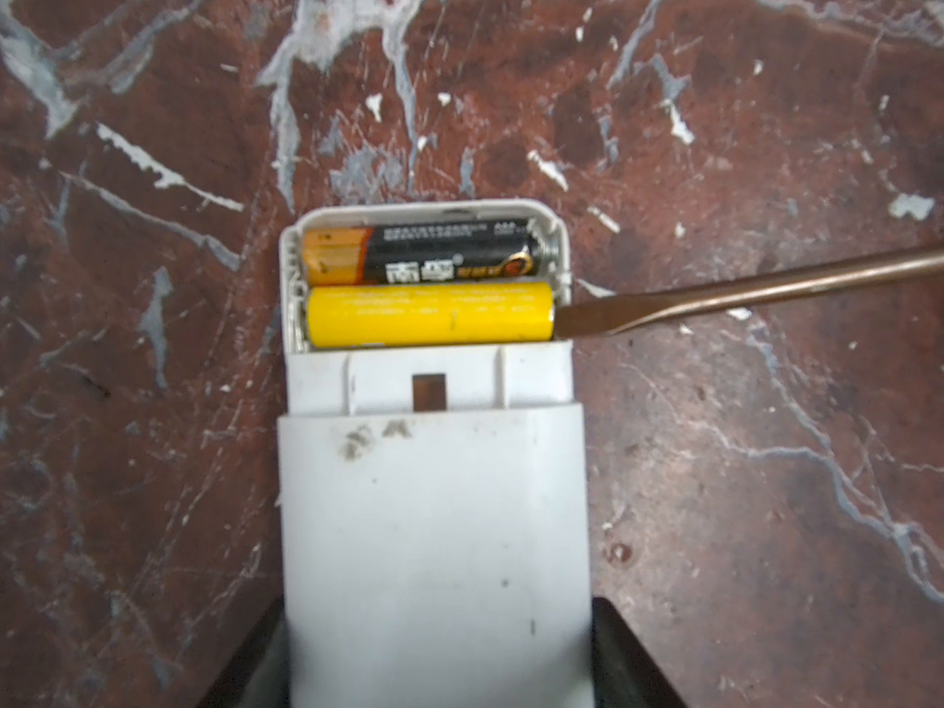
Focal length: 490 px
> Taking the camera as the origin, where is the yellow battery? Express it as x, y, z in millimeters along x right, y down, z forward.
(-3, -5, 84)
> What translation vector, in millimeters, points from the camera to the remote? Axes: x right, y down, z forward.
(-3, 26, 81)
